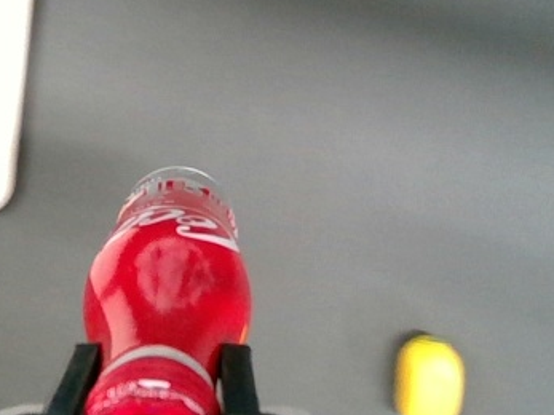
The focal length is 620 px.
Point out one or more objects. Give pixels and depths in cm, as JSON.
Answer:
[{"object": "bottle", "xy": [165, 296], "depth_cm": 14.8}]

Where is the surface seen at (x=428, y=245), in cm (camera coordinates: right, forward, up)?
(12.6, 54.5, -3.1)

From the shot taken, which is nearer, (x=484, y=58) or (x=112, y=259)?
(x=112, y=259)

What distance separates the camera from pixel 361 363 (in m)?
0.571

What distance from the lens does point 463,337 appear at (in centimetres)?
57.0

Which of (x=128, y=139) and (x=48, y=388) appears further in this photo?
(x=48, y=388)

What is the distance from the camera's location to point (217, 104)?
501 millimetres

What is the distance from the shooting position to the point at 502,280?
557 mm

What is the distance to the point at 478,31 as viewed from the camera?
499 millimetres

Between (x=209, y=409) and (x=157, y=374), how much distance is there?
12 millimetres

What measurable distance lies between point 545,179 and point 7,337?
1.598 feet

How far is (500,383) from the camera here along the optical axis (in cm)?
58.3

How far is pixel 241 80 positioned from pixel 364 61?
9.9 cm

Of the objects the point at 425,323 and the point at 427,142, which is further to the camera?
the point at 425,323

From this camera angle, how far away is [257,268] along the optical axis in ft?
1.777

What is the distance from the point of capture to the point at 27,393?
1.846ft

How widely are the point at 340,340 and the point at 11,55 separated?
0.375 metres

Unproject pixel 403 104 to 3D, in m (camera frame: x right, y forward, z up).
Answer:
(0.100, 0.511, 0.084)
